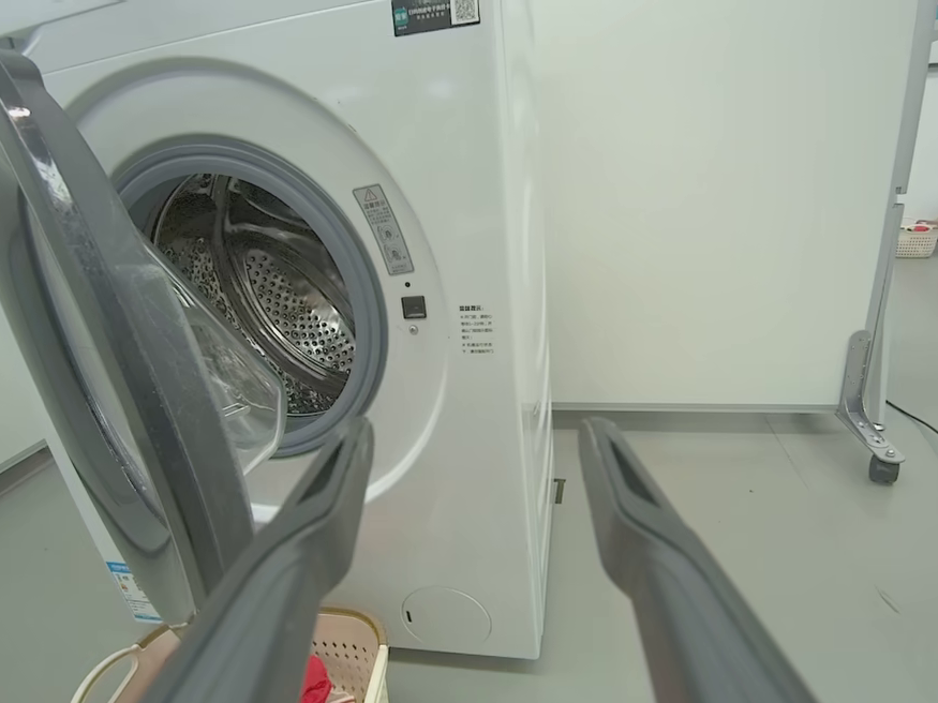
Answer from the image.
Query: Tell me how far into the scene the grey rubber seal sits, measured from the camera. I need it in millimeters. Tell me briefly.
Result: Maybe 461 millimeters.
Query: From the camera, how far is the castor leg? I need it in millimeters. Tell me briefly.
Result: Estimated at 841 millimeters.
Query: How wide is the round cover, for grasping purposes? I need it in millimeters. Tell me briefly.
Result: Around 97 millimeters, I'd say.
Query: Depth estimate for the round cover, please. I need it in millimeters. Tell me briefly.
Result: Looks like 570 millimeters.
